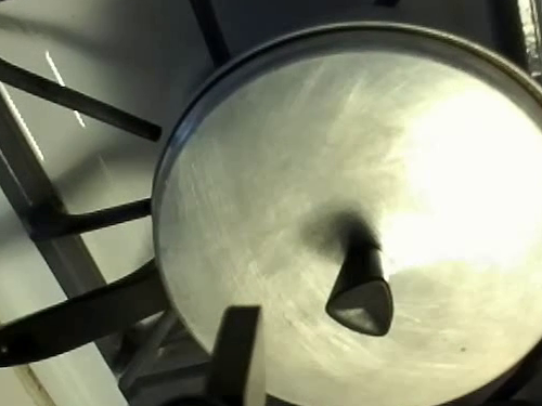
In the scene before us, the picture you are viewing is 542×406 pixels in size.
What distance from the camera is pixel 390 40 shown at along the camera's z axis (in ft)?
0.830

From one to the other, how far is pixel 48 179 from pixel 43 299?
6.8 cm

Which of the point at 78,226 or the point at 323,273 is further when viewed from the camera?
the point at 78,226

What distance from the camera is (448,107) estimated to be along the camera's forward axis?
0.255 m

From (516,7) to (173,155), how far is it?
0.522ft

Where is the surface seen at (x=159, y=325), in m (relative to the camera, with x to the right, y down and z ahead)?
(-0.057, 0.063, 0.412)

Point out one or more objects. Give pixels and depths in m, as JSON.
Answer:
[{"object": "lid", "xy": [283, 156], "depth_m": 0.270}]

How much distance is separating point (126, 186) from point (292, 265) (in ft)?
0.528

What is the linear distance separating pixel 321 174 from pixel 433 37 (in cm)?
5.8

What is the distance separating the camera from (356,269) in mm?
264

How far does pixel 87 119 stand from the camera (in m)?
0.403

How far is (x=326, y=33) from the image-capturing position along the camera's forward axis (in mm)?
260

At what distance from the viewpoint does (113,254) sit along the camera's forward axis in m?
0.436

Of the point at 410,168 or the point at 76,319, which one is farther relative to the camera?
the point at 76,319

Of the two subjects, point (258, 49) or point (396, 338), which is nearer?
point (258, 49)

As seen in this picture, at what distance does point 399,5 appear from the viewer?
332 mm

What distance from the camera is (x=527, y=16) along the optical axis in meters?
0.330

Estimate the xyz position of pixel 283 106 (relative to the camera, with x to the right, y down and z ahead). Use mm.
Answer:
(4, -32, 263)
